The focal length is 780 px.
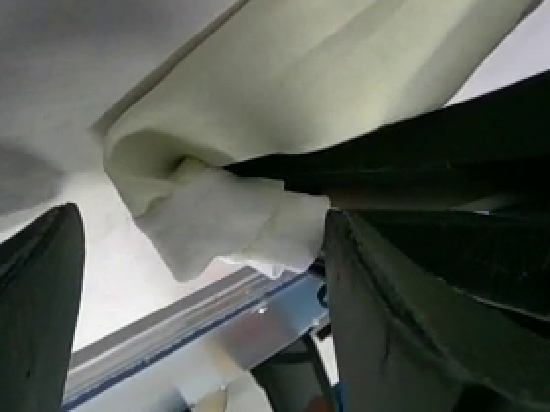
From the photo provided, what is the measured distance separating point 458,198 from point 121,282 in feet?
0.39

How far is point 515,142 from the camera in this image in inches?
5.83

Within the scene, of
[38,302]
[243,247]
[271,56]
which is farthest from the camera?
[243,247]

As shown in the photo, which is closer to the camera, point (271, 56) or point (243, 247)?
point (271, 56)

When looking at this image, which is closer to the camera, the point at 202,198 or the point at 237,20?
the point at 237,20

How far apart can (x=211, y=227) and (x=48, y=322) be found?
0.145ft

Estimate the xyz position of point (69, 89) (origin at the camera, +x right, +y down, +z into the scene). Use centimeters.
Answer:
(-3.3, -1.8, 12.0)

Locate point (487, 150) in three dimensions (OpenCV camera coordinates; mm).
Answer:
(41, -11, 151)

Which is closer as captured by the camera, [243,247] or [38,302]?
[38,302]

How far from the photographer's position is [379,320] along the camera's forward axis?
0.324 ft

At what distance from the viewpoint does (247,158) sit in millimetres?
161

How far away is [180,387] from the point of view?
0.68 m

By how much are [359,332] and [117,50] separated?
56 mm

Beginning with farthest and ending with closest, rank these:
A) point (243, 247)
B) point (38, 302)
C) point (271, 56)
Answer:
point (243, 247), point (271, 56), point (38, 302)

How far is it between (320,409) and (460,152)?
279.3 centimetres

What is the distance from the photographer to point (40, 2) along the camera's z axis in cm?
9.6

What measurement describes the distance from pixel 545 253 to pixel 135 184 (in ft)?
0.25

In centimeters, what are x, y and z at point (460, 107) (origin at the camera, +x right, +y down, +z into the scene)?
(3.8, -2.0, 15.9)

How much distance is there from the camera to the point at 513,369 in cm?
7.6

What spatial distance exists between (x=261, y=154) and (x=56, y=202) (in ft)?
0.14

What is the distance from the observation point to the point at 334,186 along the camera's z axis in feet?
0.57

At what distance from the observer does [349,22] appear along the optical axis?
13.9 cm

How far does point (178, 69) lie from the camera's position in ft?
0.45
